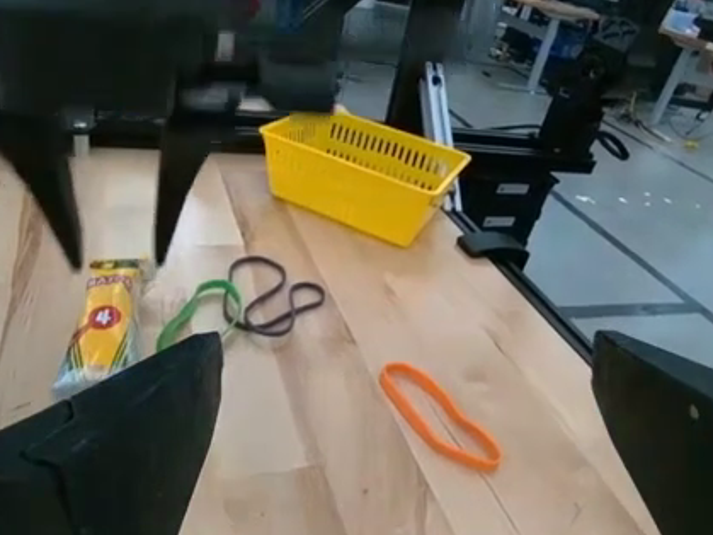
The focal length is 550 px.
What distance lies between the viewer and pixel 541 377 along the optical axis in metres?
0.336

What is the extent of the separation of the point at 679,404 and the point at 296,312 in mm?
273

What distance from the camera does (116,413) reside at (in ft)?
0.236

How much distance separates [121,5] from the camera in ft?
0.491

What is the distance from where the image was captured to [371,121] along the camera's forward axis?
51.7cm

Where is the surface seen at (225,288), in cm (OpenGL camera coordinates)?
(-8.1, -1.3, -34.2)

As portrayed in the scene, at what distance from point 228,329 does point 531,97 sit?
411.5 cm

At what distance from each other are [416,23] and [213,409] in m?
0.500

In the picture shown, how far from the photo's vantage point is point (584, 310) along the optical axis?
2.014 meters

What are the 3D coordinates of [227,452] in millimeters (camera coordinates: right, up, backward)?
(-58, -82, -246)

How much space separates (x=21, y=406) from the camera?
24.5 cm

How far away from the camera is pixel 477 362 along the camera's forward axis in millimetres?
336

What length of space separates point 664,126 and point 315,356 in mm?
5399

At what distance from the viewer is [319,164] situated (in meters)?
0.424

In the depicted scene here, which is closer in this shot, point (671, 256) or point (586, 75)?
point (586, 75)

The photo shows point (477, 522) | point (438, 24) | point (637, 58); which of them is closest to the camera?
point (477, 522)

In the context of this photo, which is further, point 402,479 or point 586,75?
point 586,75

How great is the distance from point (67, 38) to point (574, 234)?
2658mm

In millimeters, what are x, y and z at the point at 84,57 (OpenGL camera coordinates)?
(-75, 58, -150)

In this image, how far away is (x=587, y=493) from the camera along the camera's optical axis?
26.7cm

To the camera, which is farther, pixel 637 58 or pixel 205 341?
pixel 637 58

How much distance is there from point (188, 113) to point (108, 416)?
17.1cm

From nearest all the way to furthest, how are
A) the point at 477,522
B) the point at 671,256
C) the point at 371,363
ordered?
the point at 477,522 → the point at 371,363 → the point at 671,256
